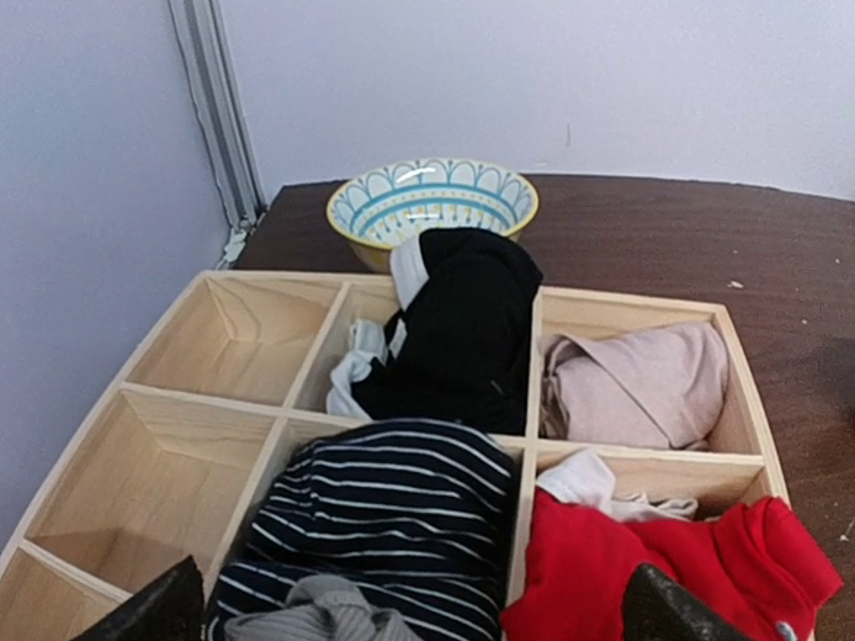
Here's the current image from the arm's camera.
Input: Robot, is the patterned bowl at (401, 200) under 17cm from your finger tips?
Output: No
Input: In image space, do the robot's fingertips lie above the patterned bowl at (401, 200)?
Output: No
